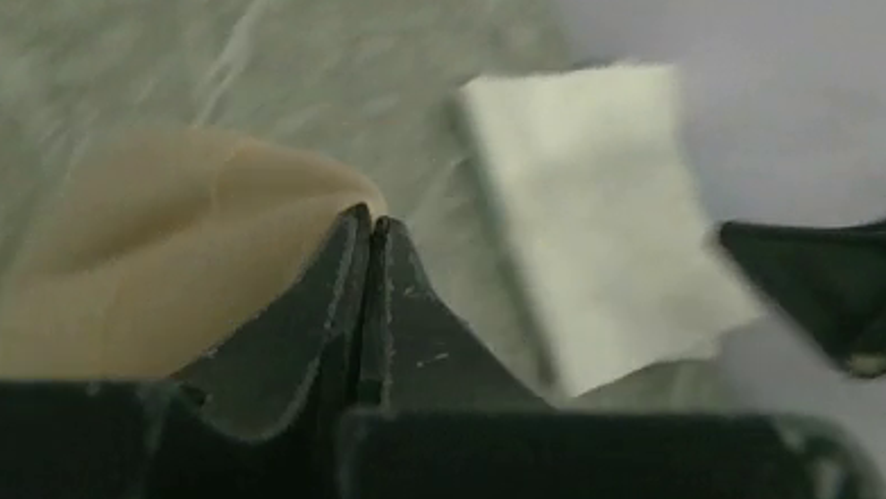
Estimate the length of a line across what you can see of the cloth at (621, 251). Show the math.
Real size: about 23.9 cm
Opposite edges: (562, 74), (659, 362)
Size in the image = sqrt((659 - 562)^2 + (362 - 74)^2) = 304 px
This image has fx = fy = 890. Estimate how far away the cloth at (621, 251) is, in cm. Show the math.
Distance = focal length * real size / size in the image = 890 * 23.9 / 304 = 70.0 cm
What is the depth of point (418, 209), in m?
0.620
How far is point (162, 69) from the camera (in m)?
0.520
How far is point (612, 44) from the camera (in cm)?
83.4
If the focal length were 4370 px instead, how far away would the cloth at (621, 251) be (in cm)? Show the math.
Distance = focal length * real size / size in the image = 4370 * 23.9 / 304 = 343.6 cm
